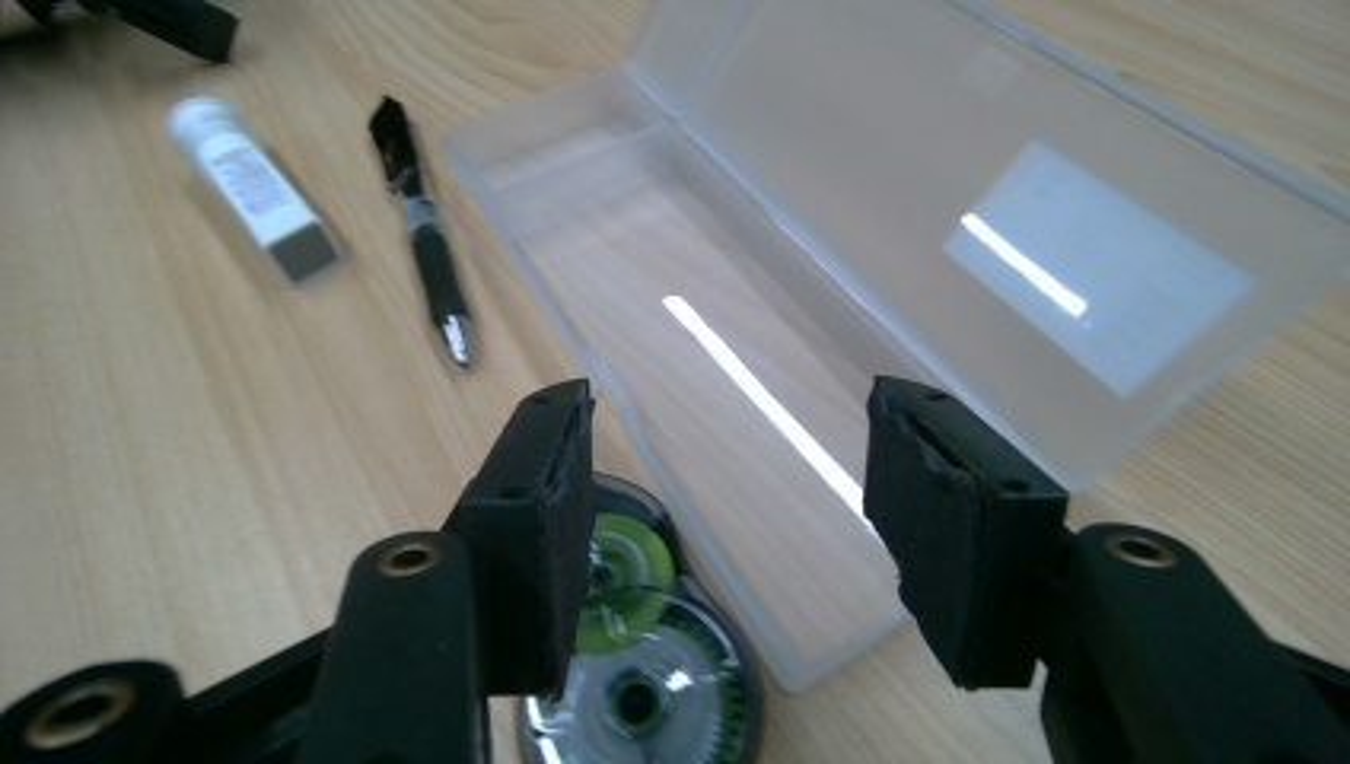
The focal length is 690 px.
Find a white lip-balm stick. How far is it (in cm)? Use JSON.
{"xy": [208, 132], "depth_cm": 24.1}
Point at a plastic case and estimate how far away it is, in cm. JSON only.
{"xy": [854, 259], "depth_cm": 20.4}
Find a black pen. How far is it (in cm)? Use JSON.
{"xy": [390, 132], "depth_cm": 26.2}
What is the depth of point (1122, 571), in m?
0.063
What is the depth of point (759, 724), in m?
0.139
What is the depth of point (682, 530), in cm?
17.0
